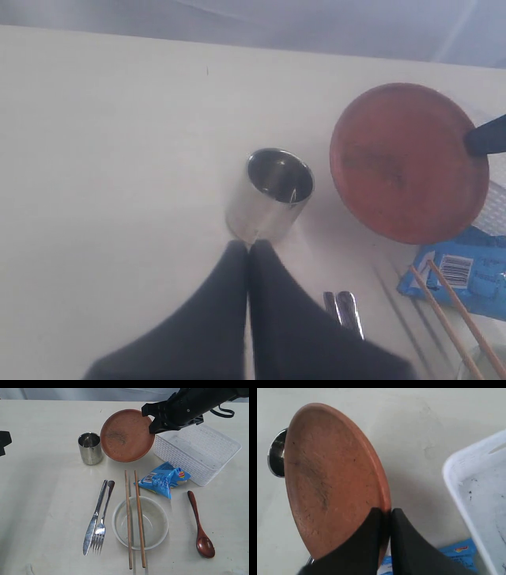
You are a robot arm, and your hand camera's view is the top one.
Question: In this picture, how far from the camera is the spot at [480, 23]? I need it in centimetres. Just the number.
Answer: 108.0

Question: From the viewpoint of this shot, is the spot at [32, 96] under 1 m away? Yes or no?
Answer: yes

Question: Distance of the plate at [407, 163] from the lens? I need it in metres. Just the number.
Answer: 0.367

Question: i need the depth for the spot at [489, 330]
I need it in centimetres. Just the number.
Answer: 40.7

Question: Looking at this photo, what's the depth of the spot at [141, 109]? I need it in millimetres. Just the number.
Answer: 505

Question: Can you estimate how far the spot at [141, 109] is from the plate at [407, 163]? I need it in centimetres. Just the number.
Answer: 32.7

